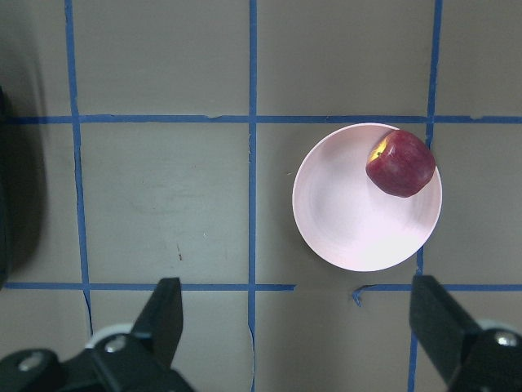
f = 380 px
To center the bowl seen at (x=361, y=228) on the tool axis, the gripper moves 111 mm to the right and 84 mm down.
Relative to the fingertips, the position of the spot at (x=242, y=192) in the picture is higher.
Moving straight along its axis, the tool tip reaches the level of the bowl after 363 mm.
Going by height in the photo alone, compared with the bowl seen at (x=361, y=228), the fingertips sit lower.
